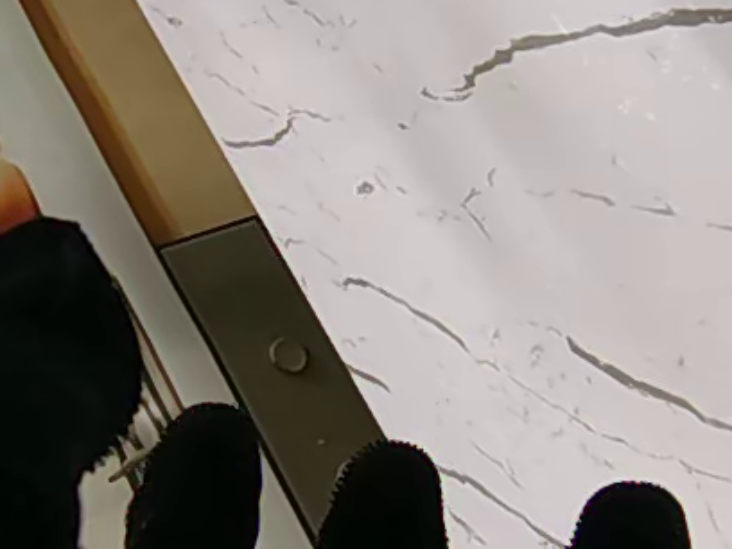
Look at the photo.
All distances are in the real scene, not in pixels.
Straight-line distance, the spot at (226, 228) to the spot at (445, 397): 35.7 centimetres.
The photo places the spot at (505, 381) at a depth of 31.7 centimetres.
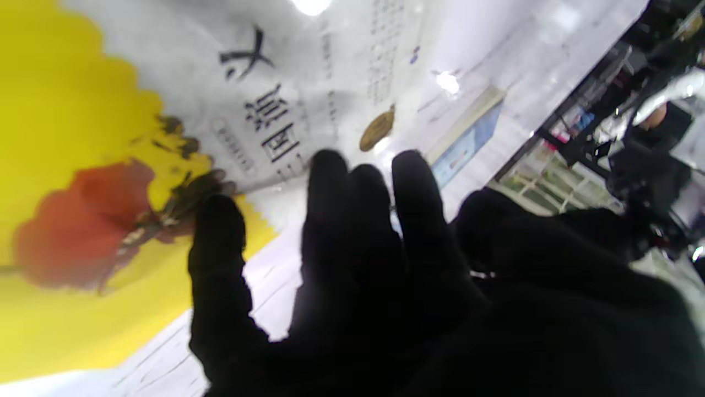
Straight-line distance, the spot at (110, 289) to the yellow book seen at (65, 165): 6.5 centimetres.
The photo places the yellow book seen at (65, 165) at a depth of 7.8 centimetres.
